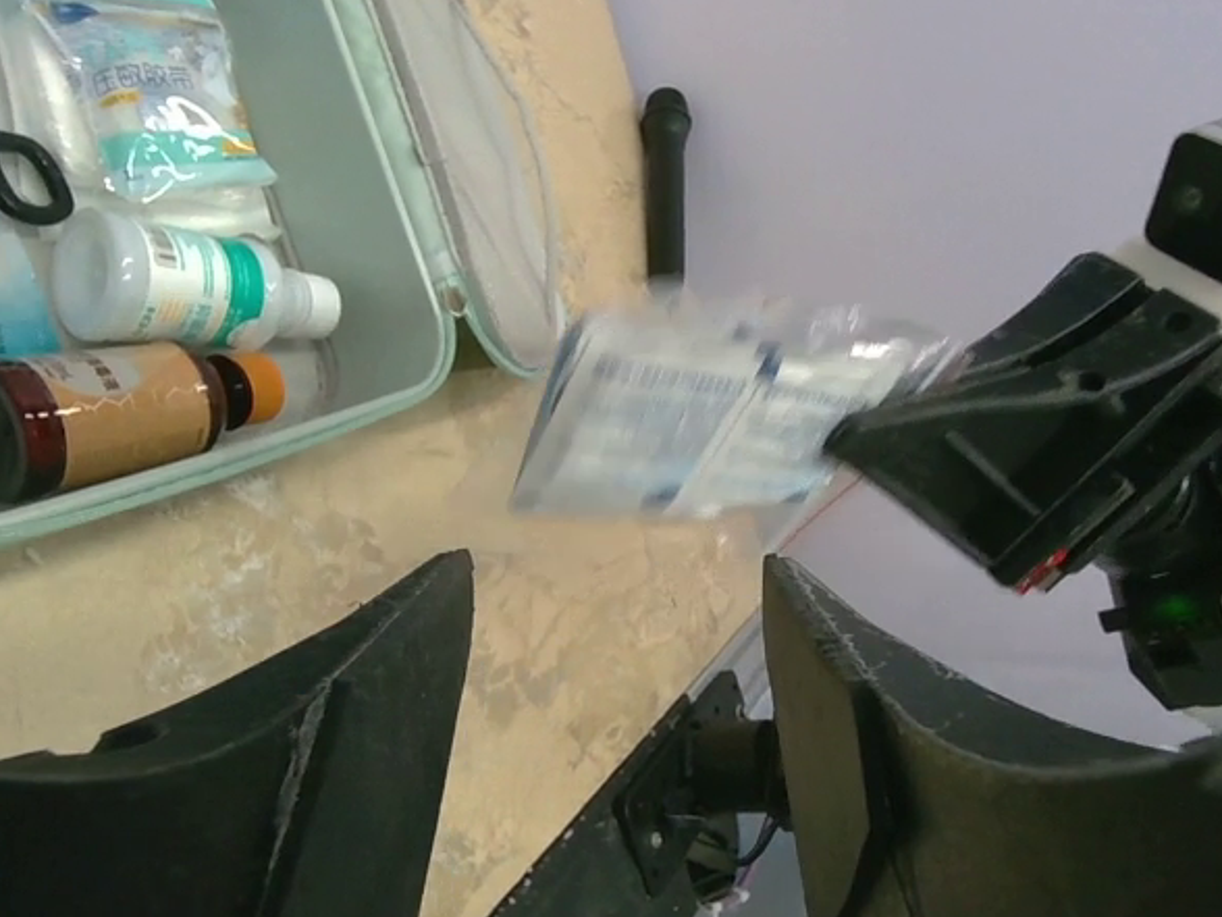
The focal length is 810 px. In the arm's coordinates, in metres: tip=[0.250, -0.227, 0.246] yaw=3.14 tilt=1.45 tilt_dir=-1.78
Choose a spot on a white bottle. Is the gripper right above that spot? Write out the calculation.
White bottle: pixel (131, 281)
Spot straight below the gripper: (7, 696)
Error right in the image ≈ -0.027 m (measured parallel to the ground, though from here the point appears right of the landing spot)
Error up in the image ≈ 0.126 m
Image right, in the arm's axes = (cos(yaw), sin(yaw)) = (cos(3.14), sin(3.14)) = (-1.000, 0.002)
Image up, in the arm's axes = (-sin(yaw), cos(yaw)) = (-0.002, -1.000)
Move = error right × image right + error up × image up = -0.027 × (-1.000, 0.002) + 0.126 × (-0.002, -1.000) = (0.027, -0.126) m
Target = tip + move = (0.250, -0.227) + (0.027, -0.126) = (0.277, -0.353) m
Length of the move = √(0.027² + (-0.126)²) = 0.129 m
Lined up (within 0.02 m)? 0.129 ≥ 0.02, so no
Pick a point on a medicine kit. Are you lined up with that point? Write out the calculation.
Medicine kit: pixel (302, 169)
Spot straight below the gripper: (7, 696)
Error right in the image ≈ 0.023 m
Error up in the image ≈ 0.228 m
Image right, in the arm's axes = (cos(yaw), sin(yaw)) = (cos(3.14), sin(3.14)) = (-1.000, 0.002)
Image up, in the arm's axes = (-sin(yaw), cos(yaw)) = (-0.002, -1.000)
Move = error right × image right + error up × image up = 0.023 × (-1.000, 0.002) + 0.228 × (-0.002, -1.000) = (-0.023, -0.228) m
Target = tip + move = (0.250, -0.227) + (-0.023, -0.228) = (0.227, -0.455) m
Length of the move = √((-0.023)² + (-0.228)²) = 0.229 m
Lined up (within 0.02 m)? 0.229 ≥ 0.02, so no
